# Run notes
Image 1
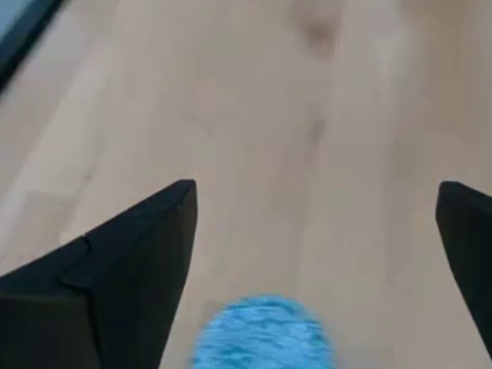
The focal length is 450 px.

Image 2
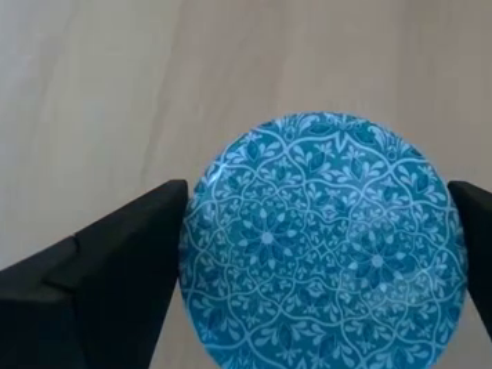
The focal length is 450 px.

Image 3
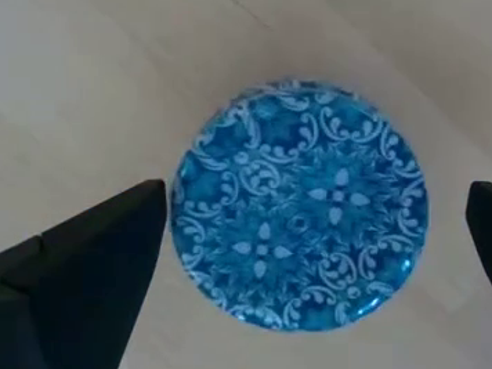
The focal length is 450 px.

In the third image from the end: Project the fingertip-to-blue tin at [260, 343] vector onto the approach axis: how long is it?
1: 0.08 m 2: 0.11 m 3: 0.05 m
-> 3
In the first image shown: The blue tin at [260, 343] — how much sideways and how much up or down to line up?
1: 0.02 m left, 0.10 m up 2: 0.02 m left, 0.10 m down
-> 2
